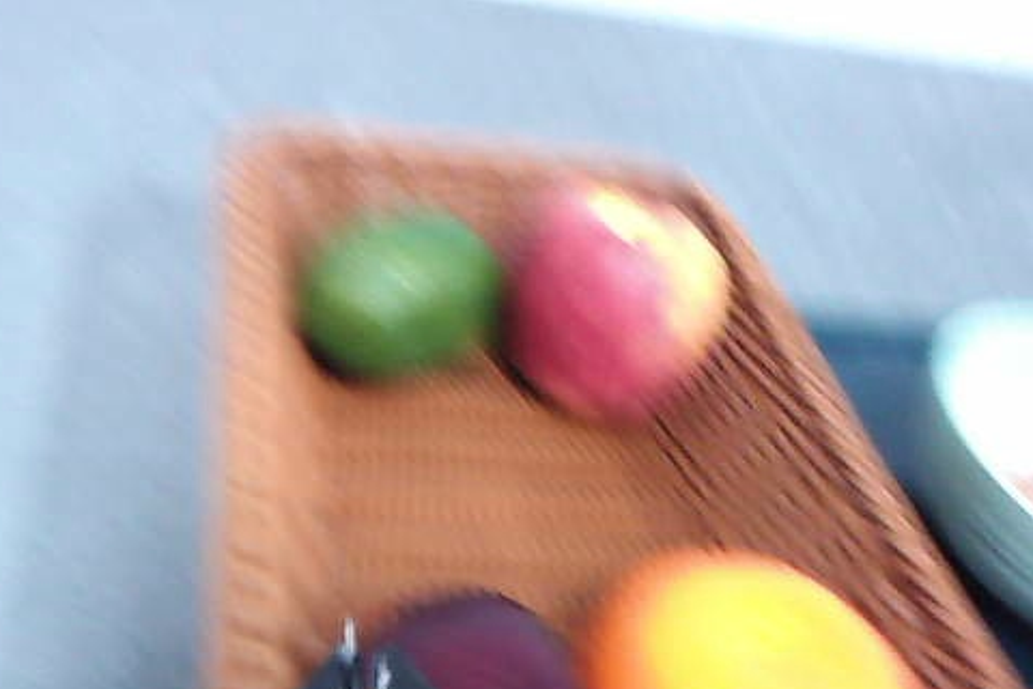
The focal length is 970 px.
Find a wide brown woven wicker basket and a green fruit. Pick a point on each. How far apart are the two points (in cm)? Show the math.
Wide brown woven wicker basket: pixel (362, 494), depth ≈ 32.5 cm
Green fruit: pixel (401, 289), depth ≈ 32.4 cm
Difference across the image ≈ 6.9 cm
Depth difference = 32.5 − 32.4 = 0.1 cm
Total distance = √(difference across the image² + depth difference²) = √(6.9² + 0.1²) = 6.9 cm
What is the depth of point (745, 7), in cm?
69.1
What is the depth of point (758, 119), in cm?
61.7
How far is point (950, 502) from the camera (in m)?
0.338
